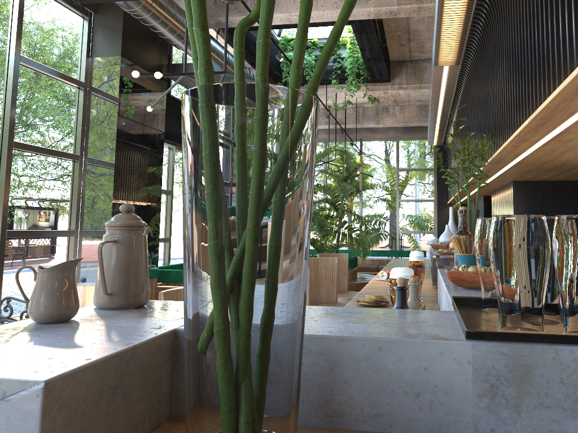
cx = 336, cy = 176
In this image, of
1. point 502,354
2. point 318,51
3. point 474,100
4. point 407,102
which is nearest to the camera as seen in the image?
point 502,354

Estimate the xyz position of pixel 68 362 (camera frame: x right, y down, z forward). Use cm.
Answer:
(-36, 25, 67)

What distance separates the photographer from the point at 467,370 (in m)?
0.81

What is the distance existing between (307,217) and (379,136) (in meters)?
12.7

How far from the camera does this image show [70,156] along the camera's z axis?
17.5ft

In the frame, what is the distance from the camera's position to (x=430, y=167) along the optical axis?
13051 mm

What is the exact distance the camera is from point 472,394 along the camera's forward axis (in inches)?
31.7

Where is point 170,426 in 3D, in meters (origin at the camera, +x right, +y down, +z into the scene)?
(-0.28, 0.42, 0.84)

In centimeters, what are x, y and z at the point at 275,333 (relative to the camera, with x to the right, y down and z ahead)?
(-8, 20, 65)

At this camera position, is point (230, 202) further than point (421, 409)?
No

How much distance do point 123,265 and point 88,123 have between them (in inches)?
200

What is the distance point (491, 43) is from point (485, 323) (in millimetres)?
4256

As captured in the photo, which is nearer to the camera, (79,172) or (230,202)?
(230,202)

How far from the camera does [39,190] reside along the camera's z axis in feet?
16.3

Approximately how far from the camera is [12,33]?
4.63 m

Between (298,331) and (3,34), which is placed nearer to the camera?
(298,331)

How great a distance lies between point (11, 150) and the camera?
455 centimetres

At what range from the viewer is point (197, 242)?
654mm

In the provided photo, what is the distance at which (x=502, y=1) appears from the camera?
408 centimetres

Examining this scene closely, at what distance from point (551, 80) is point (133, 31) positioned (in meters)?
4.91

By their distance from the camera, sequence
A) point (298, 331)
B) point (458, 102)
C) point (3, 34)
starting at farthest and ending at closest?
point (458, 102), point (3, 34), point (298, 331)

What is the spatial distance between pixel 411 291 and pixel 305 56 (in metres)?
7.96

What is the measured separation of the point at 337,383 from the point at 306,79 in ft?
26.9
